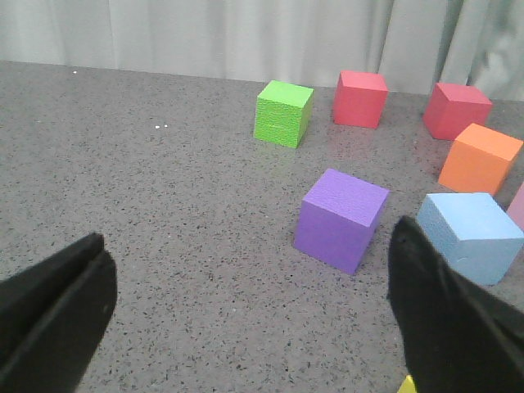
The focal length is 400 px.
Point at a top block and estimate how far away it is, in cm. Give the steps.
Position in the image: (457, 106)
Edge pixels: (446, 139), (467, 86)
Size in the image = √((467 − 446)² + (139 − 86)²) = 57 px
Actual size ≈ 8.3 cm
Distance from the camera = focal length × actual size ÷ size in the image = 400 × 8.3 ÷ 57 = 58.2 cm
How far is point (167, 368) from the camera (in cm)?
27.9
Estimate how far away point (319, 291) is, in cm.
34.3
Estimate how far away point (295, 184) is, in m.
0.464
